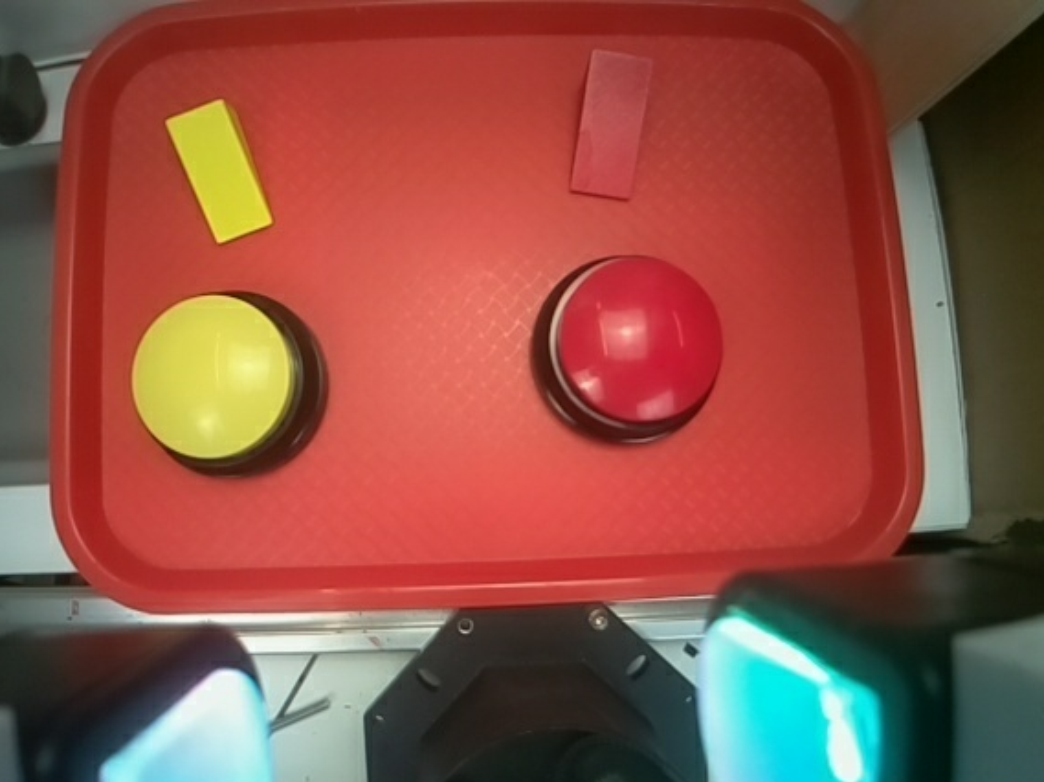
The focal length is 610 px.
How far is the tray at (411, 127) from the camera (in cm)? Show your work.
Physical size ~ 41.9 cm
Edge pixels: (55, 307), (904, 304)
Apparent size = sqrt((904 - 55)**2 + (307 - 304)**2) = 849 px
Depth = focal length * physical size / apparent size = 610 * 41.9 / 849 = 30.1 cm
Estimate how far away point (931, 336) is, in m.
0.312
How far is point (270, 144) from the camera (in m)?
0.302
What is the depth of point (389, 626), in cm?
30.0
